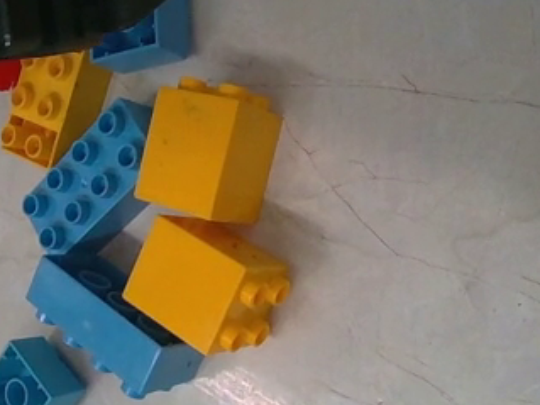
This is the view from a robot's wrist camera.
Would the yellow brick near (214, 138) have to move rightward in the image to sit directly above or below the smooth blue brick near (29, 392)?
no

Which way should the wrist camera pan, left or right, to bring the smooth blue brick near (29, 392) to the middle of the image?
left

